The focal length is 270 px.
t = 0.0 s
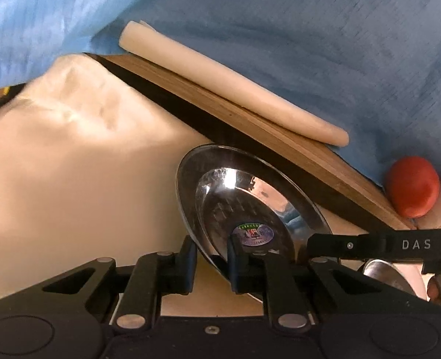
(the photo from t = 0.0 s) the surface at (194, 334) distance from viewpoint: 5.6 cm.
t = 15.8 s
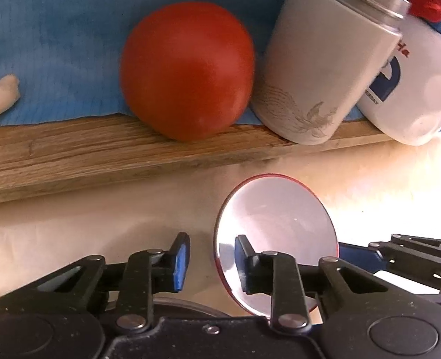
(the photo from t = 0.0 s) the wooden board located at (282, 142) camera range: 21.6 cm.
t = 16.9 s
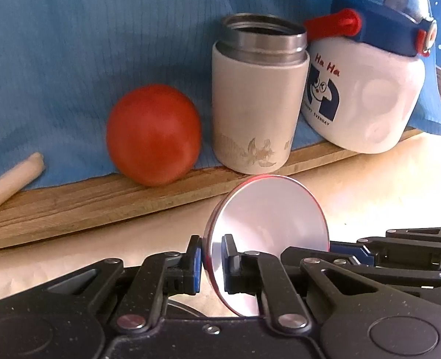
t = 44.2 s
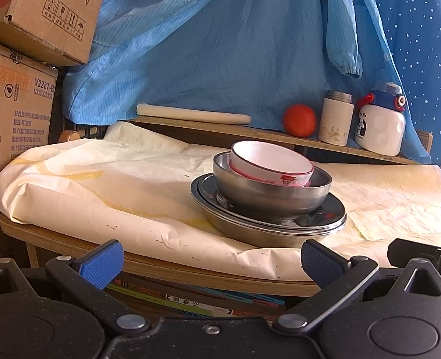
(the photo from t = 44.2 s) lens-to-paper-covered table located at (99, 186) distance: 27.0 cm.
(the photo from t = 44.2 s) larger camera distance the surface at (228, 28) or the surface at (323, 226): The surface at (228, 28).
